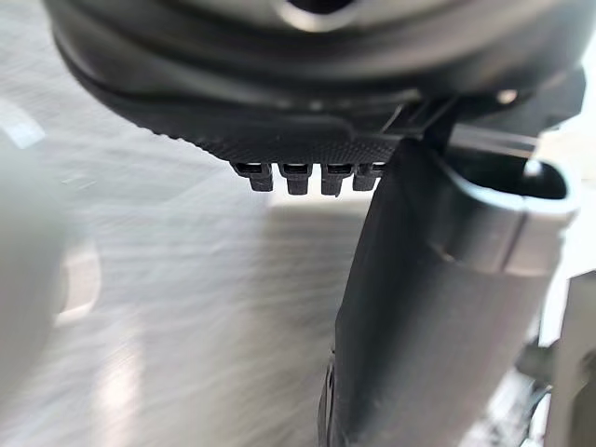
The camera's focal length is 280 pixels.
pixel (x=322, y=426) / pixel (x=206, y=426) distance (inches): 28.6
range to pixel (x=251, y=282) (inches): 29.4
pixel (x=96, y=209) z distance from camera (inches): 20.6
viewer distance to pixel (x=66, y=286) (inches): 19.6
